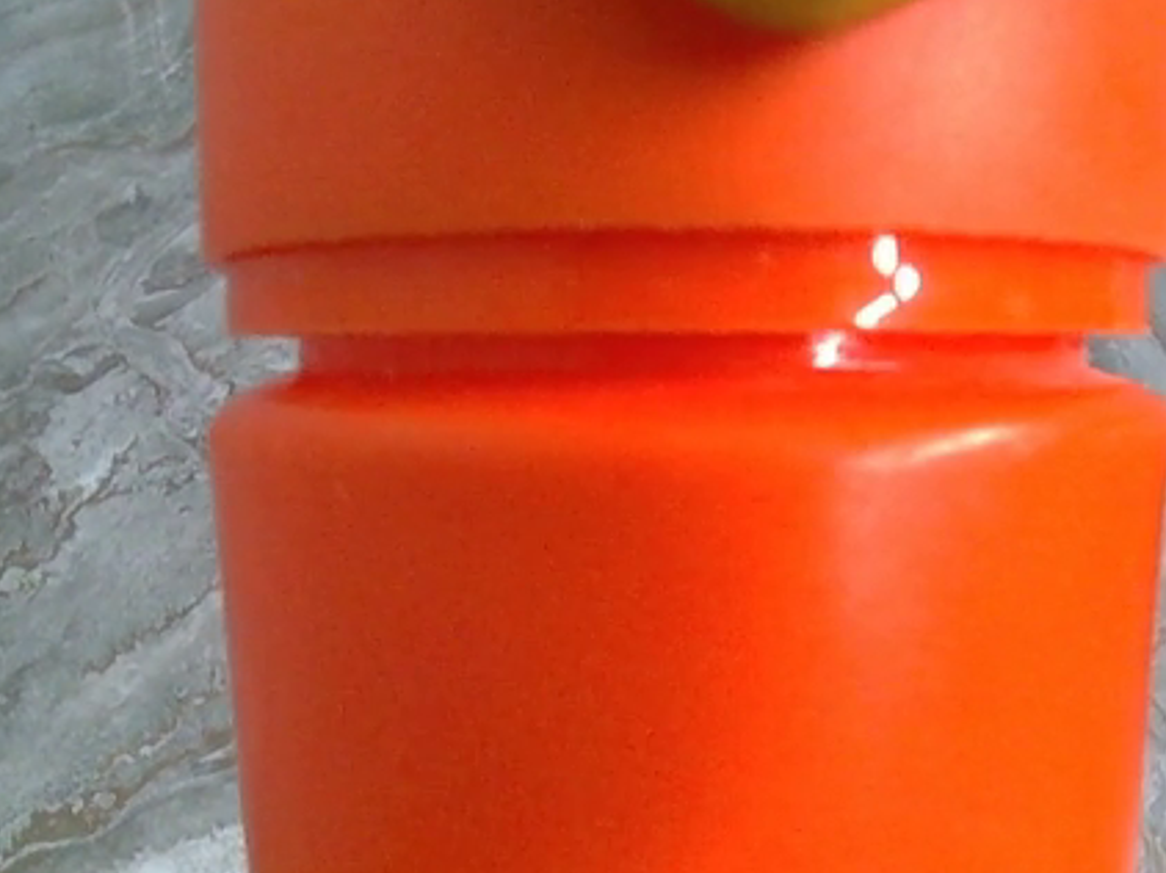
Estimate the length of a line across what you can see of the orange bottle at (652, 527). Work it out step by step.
Real size ≈ 5.1 cm
Edge pixels: (219, 527), (1159, 527)
Apparent size = 1159 − 219 = 940 px
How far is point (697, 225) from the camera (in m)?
0.05
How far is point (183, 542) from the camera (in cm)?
35.9
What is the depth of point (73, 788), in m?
0.31
